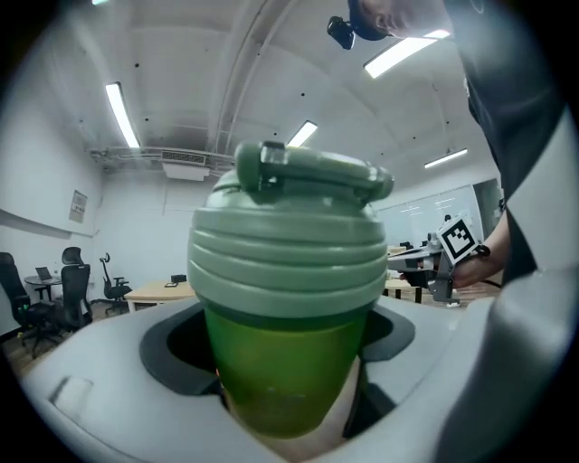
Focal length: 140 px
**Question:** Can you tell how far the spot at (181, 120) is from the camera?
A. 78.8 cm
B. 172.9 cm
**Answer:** B

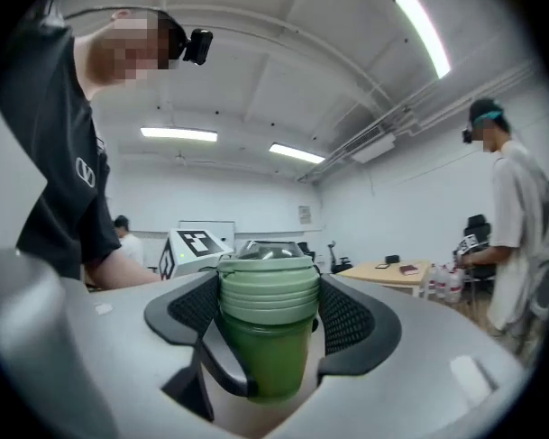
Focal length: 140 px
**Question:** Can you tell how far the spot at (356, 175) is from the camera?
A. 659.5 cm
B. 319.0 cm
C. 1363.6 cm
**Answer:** B

